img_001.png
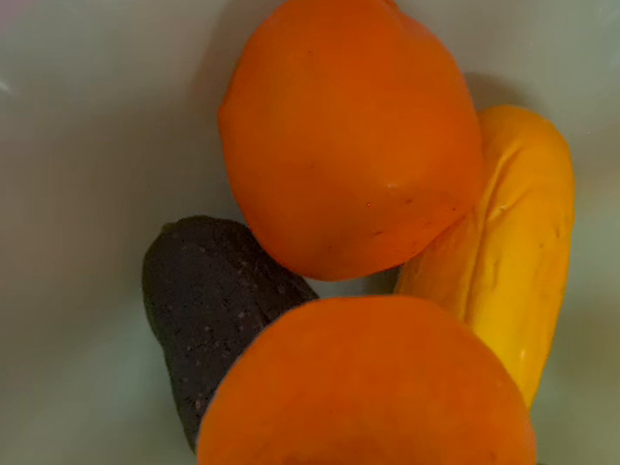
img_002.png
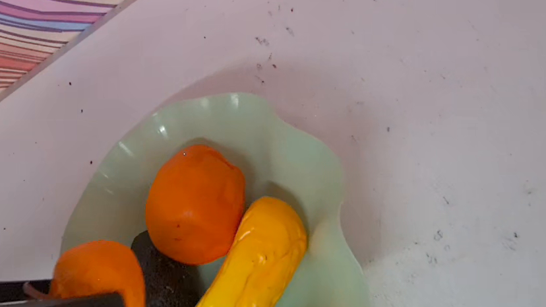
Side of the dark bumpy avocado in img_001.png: left.
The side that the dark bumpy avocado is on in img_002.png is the left.
